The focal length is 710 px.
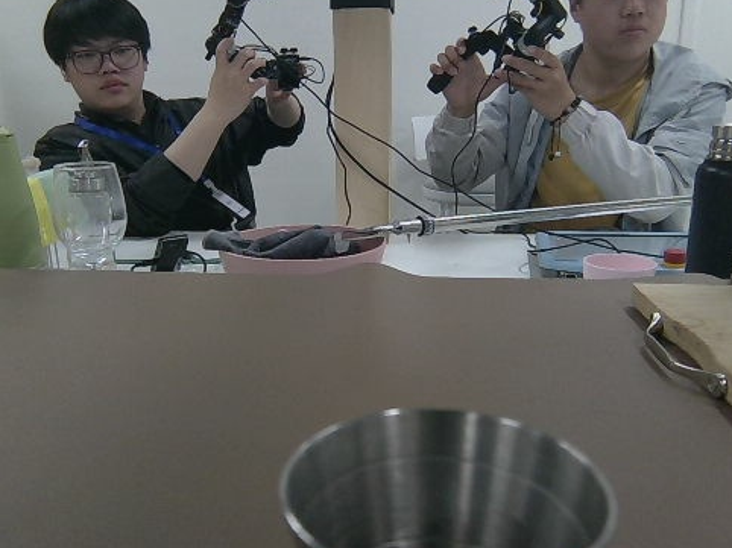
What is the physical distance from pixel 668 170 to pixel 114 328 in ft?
3.474

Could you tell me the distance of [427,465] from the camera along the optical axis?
123 mm

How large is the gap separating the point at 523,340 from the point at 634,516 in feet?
0.665

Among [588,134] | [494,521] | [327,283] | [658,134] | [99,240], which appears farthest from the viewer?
[658,134]

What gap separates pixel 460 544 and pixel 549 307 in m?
0.455

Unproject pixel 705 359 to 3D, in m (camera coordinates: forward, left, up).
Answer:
(0.426, -0.201, -0.051)

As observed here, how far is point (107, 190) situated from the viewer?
73.1 cm

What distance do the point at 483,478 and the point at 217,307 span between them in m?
0.462

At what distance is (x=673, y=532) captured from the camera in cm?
28.2

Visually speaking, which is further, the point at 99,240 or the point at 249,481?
the point at 99,240

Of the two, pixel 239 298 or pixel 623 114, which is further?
pixel 623 114

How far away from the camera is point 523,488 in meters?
0.113

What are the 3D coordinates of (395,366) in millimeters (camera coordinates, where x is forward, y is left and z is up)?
(443, -18, -58)

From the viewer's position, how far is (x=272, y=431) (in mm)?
361

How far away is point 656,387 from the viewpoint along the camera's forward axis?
41.3 centimetres

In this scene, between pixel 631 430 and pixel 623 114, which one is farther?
pixel 623 114

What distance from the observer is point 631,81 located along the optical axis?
1406mm

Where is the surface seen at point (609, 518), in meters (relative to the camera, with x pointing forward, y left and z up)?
(0.094, -0.032, -0.032)

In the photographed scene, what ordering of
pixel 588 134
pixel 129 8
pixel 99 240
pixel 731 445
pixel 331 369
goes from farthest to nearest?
pixel 129 8 > pixel 588 134 > pixel 99 240 > pixel 331 369 > pixel 731 445

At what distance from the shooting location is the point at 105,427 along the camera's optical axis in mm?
363

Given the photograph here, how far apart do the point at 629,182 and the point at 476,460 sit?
122.1 centimetres

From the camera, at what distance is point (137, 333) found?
504mm

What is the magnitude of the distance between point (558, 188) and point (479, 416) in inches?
56.05
